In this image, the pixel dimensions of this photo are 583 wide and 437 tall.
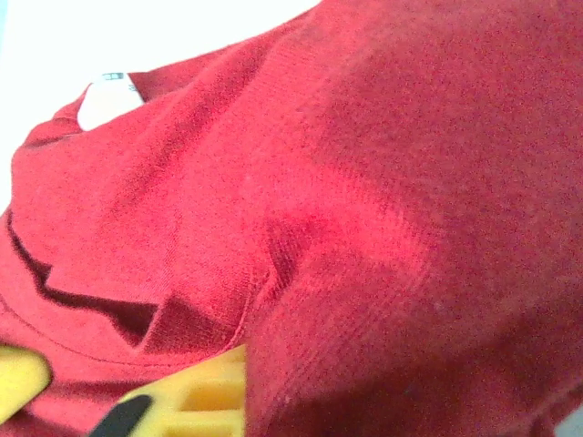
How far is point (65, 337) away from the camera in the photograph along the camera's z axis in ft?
0.41

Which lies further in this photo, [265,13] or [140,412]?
[265,13]

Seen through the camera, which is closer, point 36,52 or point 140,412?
point 140,412

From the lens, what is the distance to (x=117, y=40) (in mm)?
240

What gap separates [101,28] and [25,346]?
22.7 cm

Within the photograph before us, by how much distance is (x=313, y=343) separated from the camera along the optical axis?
63mm

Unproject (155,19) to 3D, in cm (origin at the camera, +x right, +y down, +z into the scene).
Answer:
(-8.1, -12.0, 21.0)

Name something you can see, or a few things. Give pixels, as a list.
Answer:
- small white label (107, 101)

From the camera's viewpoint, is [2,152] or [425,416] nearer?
[425,416]

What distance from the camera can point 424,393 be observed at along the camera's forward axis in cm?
6.2

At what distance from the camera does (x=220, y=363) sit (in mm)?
76

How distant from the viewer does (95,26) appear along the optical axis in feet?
0.87

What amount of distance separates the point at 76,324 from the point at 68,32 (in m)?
0.29

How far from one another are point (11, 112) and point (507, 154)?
0.49 metres

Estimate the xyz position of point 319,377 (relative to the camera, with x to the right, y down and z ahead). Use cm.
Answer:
(0.5, 2.6, 6.1)

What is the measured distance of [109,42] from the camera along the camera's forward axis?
247 millimetres

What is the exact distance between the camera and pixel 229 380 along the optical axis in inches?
2.77

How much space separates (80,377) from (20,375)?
0.073 feet
